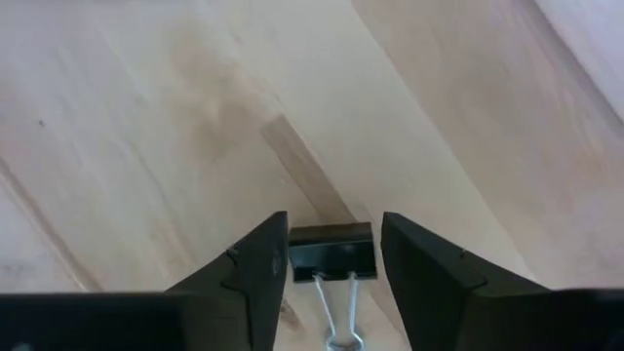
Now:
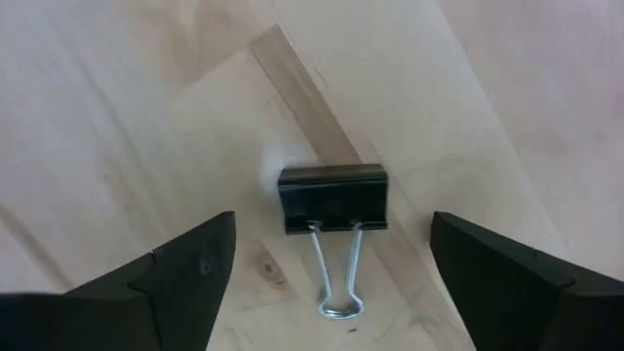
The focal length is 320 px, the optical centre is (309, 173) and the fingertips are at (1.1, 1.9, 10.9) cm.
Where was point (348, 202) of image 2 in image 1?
[344, 256]
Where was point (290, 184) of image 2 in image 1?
[297, 244]
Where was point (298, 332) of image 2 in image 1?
out of view
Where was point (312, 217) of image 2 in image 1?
[316, 269]
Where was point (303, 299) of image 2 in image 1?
[313, 337]
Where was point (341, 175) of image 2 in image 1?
[338, 236]
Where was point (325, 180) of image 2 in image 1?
[325, 240]
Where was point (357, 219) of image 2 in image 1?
[352, 271]
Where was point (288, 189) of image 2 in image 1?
[296, 247]
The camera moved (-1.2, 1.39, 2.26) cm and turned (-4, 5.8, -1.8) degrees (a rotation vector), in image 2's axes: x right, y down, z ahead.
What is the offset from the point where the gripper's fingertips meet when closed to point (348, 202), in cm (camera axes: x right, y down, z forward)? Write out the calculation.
Same point in image 1: (344, 256)
Lens distortion: small
With the camera's turn undone = (344, 256) rotated by (4, -5.8, 1.8) degrees = (309, 233)
Parallax in x = 309 - 348 = -39 px
Pixels from centre = 309 - 309 = 0 px
Depth = (focal length * move right - pixels from centre * move ahead) / parallax = (320 * (-1.2) - 0 * 2.26) / (-39) = (-384 - 0) / (-39) = -384 / (-39) = 9.8 cm
Right of the camera = (x - centre x) * depth / focal length = (348 - 309) * 9.8 / 320 = 1.2 cm
Down from the camera = (y - centre y) * depth / focal length = (202 - 173) * 9.8 / 320 = 0.9 cm
Offset = (right, down, depth) - fingertips = (1.2, 0.9, 9.8) - (1.1, 1.9, 10.9) = (0.1, -1.0, -1.1) cm
If I closed now, would that point be between the fingertips? maybe
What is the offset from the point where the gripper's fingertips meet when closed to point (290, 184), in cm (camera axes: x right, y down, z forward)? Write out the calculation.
Same point in image 1: (297, 244)
Lens distortion: small
With the camera's turn undone = (297, 244) rotated by (4, -5.8, 1.8) degrees = (263, 220)
Parallax in y = 220 - 184 = 36 px
Pixels from centre = 220 - 173 = 47 px
Depth = (focal length * move down - pixels from centre * move ahead) / parallax = (320 * 1.39 - 47 * 2.26) / 36 = (444.8 - 106.22) / 36 = 338.58 / 36 = 9.4 cm
Right of the camera = (x - centre x) * depth / focal length = (290 - 309) * 9.4 / 320 = -0.6 cm
Down from the camera = (y - centre y) * depth / focal length = (184 - 173) * 9.4 / 320 = 0.3 cm
Offset = (right, down, depth) - fingertips = (-0.6, 0.3, 9.4) - (1.1, 1.9, 10.9) = (-1.7, -1.6, -1.5) cm
If I closed now, would that point be between the fingertips? no
